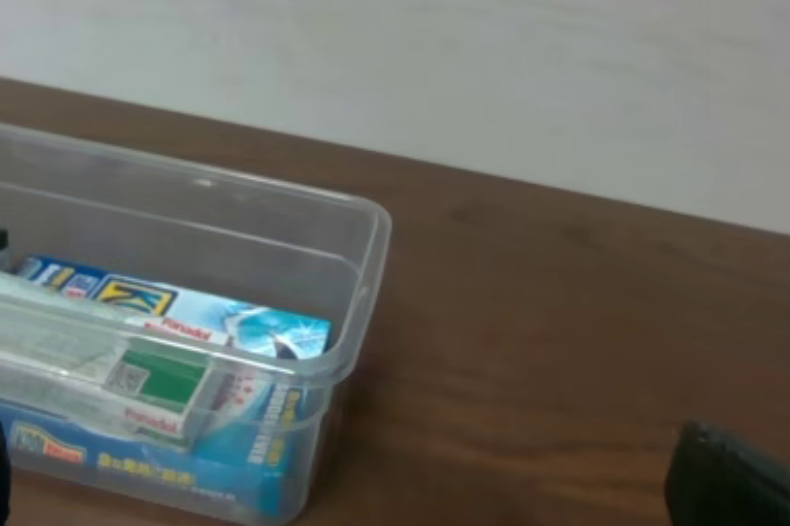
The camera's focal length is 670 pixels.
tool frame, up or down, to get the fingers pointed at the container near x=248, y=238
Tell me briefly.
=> It's down in the gripper's frame.
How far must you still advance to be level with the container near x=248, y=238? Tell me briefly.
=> Something like 240 millimeters.
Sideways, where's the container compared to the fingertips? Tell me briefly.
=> 47 millimeters left to line up with the container.
